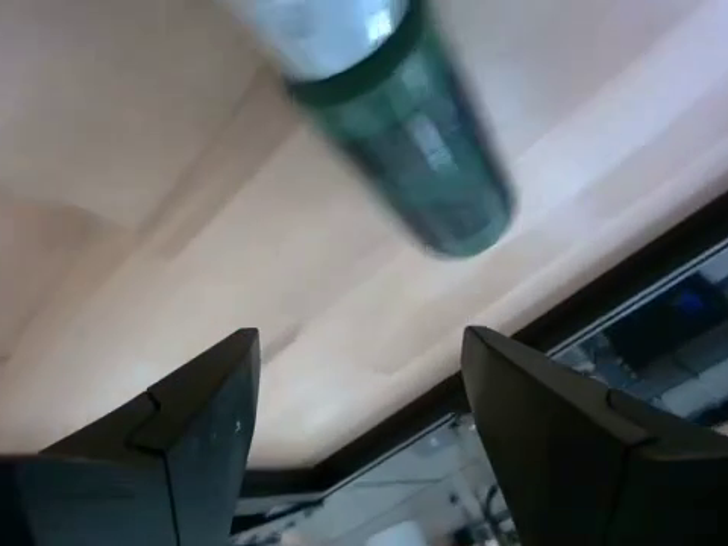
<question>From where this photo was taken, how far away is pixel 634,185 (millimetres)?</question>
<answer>Pixel 634,185 sits about 237 millimetres away.</answer>
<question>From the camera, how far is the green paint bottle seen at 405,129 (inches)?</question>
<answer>4.1 inches or so.</answer>
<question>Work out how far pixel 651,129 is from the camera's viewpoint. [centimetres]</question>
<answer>It's roughly 20.6 centimetres from the lens.</answer>
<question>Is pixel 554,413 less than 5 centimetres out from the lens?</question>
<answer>No.</answer>
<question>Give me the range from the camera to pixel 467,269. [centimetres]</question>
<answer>Pixel 467,269 sits about 23.2 centimetres away.</answer>
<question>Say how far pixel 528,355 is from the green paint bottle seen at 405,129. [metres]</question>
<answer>0.051 metres or so.</answer>
